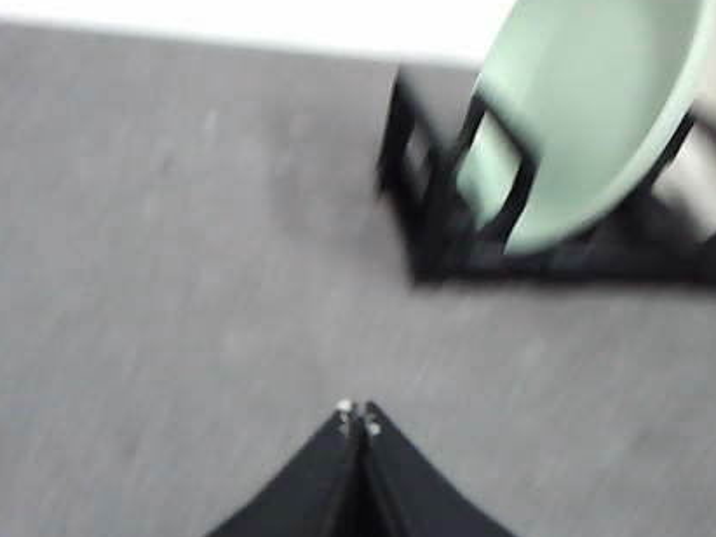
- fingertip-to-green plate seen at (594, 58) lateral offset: 13.6 cm right
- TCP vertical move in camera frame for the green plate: Up
